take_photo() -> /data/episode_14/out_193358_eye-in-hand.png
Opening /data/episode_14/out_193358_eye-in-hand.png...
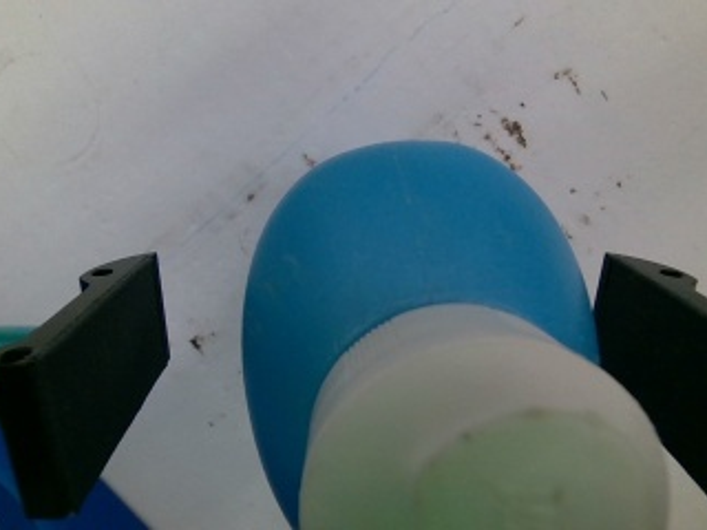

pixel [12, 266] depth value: 220mm
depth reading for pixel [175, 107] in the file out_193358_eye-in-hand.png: 213mm
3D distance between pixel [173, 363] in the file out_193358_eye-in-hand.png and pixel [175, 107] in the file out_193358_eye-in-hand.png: 122mm
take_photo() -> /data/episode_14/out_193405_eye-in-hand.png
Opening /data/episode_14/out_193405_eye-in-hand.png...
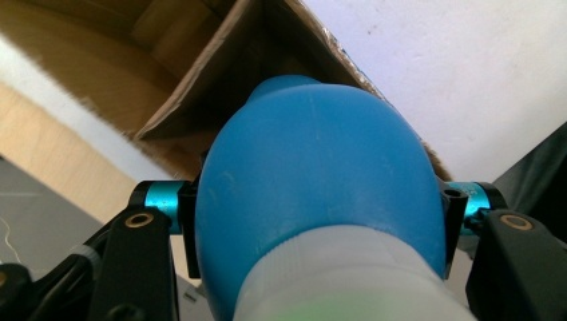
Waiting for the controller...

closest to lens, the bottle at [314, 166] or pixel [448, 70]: The bottle at [314, 166]
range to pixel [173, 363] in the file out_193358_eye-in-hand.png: 232mm
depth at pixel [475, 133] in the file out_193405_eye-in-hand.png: 312mm
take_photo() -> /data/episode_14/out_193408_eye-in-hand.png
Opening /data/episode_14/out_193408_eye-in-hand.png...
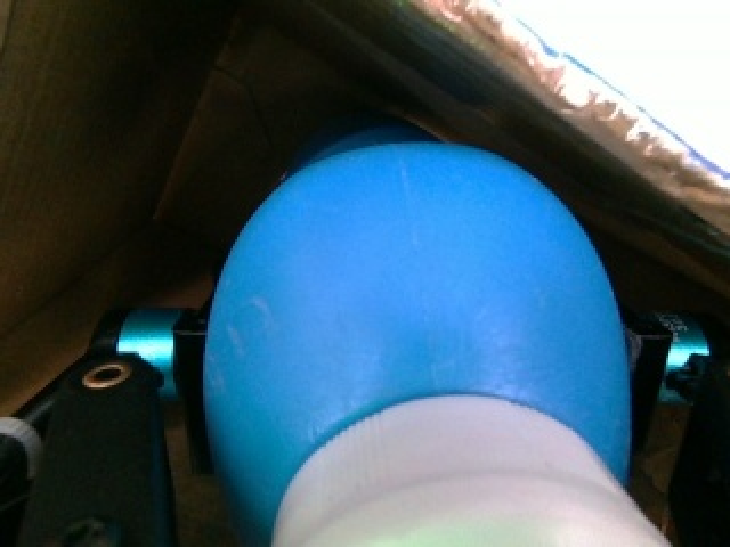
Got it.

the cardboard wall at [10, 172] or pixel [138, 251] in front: The cardboard wall at [10, 172]
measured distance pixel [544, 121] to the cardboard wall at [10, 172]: 85mm
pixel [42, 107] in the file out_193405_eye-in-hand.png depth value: 307mm
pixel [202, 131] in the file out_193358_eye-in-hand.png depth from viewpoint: 216mm
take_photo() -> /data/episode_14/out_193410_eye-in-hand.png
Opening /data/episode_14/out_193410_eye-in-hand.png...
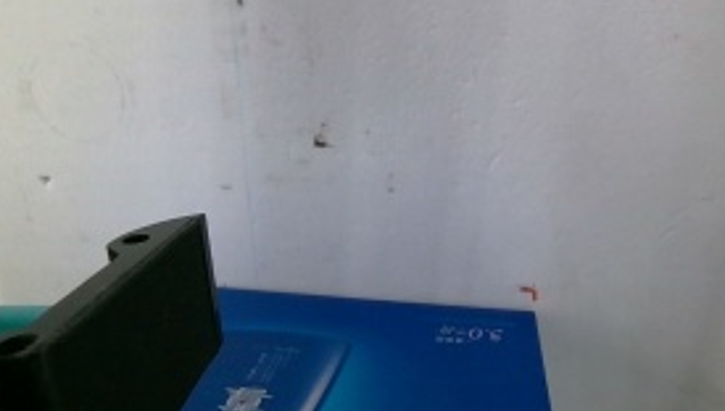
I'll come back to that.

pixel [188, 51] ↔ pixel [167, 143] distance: 49mm
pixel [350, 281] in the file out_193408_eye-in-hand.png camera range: 69mm
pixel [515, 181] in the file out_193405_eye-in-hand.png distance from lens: 442mm
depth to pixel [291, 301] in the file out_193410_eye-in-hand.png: 319mm
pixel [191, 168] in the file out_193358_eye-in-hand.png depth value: 218mm
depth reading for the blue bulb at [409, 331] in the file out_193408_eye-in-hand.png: 66mm
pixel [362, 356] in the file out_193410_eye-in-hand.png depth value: 266mm
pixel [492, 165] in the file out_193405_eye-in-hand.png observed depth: 324mm
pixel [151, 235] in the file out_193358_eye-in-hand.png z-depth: 222mm
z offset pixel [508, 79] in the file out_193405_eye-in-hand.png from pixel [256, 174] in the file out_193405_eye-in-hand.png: 223mm
